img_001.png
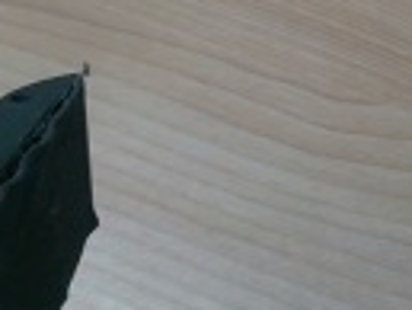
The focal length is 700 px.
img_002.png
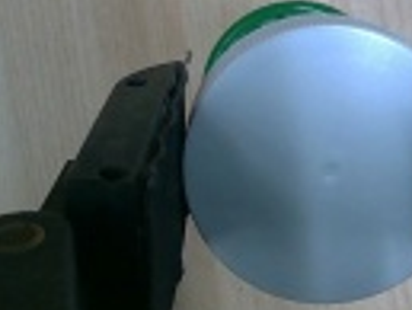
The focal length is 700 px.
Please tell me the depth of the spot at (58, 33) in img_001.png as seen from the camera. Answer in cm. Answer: 21.3
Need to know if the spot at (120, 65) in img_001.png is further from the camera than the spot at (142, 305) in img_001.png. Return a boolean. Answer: True
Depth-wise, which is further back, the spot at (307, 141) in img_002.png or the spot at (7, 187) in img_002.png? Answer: spot at (7, 187) in img_002.png
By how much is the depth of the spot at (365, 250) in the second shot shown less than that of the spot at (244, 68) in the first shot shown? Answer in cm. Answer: 10.5
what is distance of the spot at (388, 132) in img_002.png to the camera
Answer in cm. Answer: 8.9
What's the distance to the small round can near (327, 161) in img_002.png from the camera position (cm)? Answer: 9.0
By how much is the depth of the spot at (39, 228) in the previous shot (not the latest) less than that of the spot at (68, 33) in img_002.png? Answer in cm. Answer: 11.8
